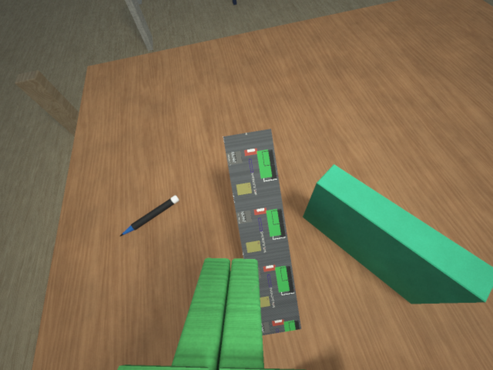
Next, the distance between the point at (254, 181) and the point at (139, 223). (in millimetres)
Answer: 176 mm
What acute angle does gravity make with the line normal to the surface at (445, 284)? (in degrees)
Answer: 90 degrees
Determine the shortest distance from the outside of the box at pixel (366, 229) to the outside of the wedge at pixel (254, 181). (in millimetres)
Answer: 33 mm
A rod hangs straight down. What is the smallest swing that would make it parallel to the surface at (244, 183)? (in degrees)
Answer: 57 degrees
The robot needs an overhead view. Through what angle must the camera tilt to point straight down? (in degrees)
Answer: 29 degrees
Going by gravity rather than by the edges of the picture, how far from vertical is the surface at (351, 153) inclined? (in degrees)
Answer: 90 degrees
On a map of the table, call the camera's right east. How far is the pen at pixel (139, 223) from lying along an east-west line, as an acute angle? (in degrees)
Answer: 37 degrees
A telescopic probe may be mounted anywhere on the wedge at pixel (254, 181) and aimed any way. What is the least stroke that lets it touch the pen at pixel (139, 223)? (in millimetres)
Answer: 81 mm
